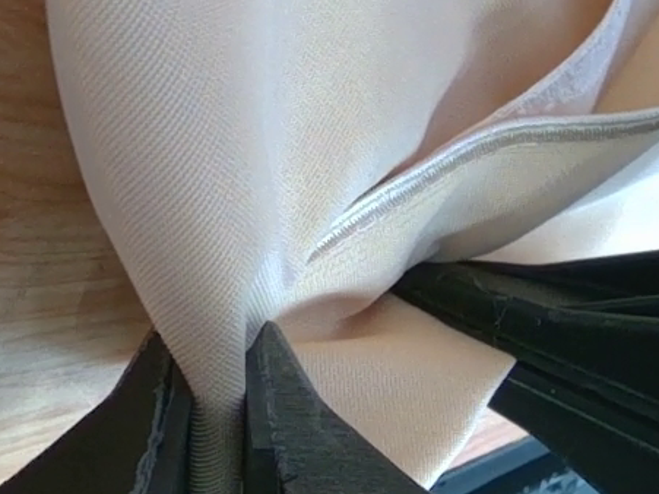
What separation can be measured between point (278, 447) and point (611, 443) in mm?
77

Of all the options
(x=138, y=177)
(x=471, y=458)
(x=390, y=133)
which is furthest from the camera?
(x=471, y=458)

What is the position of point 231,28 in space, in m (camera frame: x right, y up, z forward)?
(-0.012, 0.027, 0.116)

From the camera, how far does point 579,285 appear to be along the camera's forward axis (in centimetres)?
18.5

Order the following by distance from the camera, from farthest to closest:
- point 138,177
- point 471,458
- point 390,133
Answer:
point 471,458, point 390,133, point 138,177

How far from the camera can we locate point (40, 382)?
0.146 meters

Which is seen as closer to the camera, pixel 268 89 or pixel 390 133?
pixel 268 89

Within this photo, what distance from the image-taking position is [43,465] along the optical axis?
0.278 ft

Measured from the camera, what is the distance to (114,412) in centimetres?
10.0

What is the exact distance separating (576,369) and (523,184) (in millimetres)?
37

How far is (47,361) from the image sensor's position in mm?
144

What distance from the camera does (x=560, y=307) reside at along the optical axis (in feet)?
0.535

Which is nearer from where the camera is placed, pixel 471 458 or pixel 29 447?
pixel 29 447

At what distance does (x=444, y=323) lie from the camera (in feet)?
0.575

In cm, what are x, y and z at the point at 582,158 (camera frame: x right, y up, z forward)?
(4.6, 1.6, 18.1)

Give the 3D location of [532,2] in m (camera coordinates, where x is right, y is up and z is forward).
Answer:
(0.034, 0.041, 0.164)

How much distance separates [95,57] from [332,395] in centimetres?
7.9

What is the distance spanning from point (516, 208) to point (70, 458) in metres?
0.114

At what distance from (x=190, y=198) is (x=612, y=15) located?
9.4 cm

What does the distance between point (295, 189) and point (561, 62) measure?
0.214ft

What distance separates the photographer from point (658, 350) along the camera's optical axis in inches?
5.79

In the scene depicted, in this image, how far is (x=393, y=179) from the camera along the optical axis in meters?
0.153
